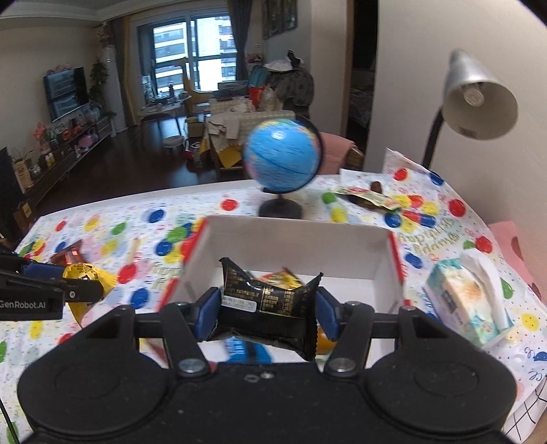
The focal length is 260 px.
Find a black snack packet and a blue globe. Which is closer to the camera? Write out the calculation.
Black snack packet: at (261, 312), depth ≈ 13.0 cm
Blue globe: at (282, 154), depth ≈ 41.0 cm
Compare the depths: 13.0 < 41.0
Answer: black snack packet
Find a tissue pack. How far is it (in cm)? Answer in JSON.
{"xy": [458, 298], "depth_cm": 28.1}
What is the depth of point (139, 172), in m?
2.465
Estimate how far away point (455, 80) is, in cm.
24.9
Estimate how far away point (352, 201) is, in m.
0.584
